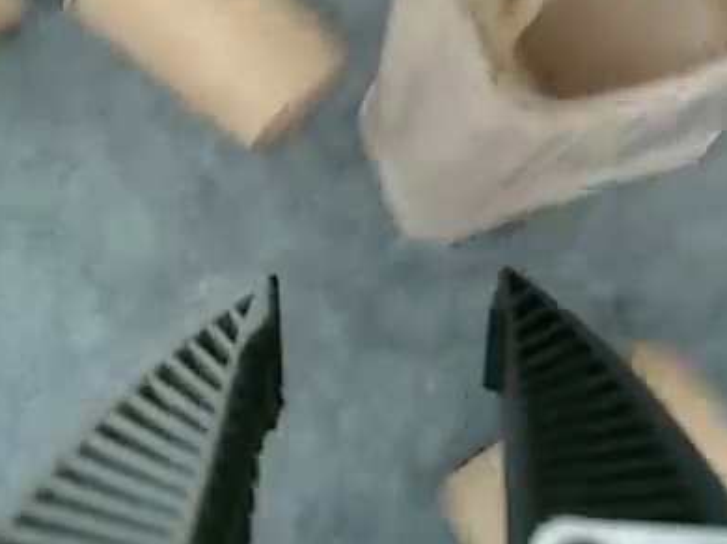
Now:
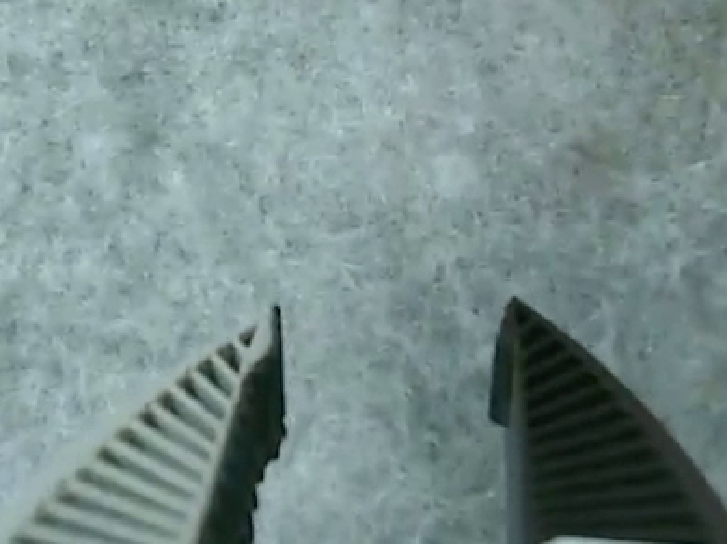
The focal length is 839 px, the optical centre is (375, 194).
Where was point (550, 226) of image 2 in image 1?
hidden
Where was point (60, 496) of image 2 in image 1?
on the gripper
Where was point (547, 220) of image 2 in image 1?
hidden
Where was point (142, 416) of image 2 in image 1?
on the gripper
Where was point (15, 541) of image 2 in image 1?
on the gripper
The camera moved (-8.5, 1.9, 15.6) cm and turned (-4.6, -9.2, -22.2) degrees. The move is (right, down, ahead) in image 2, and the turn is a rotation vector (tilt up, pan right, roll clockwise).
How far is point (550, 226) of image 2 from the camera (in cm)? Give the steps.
Match in image 1: hidden, so can't triangulate
Depth by eye: about 17.1 cm
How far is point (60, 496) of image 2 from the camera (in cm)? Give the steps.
Match in image 1: it moves with the camera, so can't triangulate
Depth by eye: about 8.8 cm
